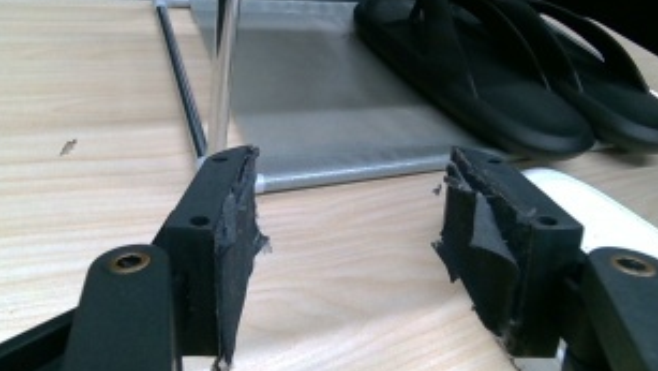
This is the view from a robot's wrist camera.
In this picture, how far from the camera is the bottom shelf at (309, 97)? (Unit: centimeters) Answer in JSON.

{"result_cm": 35.1}

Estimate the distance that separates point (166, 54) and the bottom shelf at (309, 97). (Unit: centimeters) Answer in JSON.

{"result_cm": 12.4}

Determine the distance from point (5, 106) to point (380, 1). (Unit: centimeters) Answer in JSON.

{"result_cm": 35.5}

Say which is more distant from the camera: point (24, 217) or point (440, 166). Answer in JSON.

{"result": "point (440, 166)"}

